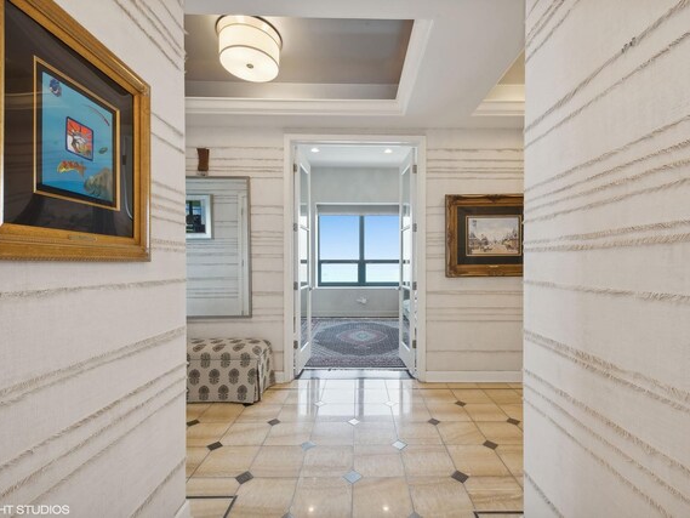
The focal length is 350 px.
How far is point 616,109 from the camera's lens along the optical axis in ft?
2.89

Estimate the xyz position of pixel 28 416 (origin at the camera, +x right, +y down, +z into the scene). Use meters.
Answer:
(-0.70, 0.35, 0.80)

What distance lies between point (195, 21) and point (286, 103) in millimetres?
879

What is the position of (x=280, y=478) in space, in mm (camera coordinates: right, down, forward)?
(-356, 1233, 1959)

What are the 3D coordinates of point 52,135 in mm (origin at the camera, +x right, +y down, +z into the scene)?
(-675, -287, 833)

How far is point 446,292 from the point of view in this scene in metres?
3.42

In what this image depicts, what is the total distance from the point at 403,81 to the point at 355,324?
4.27 m

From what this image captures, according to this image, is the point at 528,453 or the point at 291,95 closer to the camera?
the point at 528,453

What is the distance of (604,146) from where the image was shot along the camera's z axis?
93 centimetres

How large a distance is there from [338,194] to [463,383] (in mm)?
4401

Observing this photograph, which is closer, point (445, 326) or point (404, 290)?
point (445, 326)

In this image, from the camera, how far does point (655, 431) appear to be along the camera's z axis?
2.51ft

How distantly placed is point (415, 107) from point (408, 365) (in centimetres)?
258

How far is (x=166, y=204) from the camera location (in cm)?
135

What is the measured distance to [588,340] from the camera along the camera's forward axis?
997mm

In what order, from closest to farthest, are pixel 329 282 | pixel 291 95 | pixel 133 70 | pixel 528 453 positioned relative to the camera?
pixel 133 70
pixel 528 453
pixel 291 95
pixel 329 282

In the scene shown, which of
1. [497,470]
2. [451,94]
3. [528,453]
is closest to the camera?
[528,453]

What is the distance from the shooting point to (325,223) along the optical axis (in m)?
7.02

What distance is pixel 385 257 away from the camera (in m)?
7.07

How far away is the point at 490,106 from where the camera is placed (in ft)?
10.1

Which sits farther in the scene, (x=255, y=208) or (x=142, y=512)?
(x=255, y=208)

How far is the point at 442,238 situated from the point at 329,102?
166 cm

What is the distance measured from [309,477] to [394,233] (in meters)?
5.57
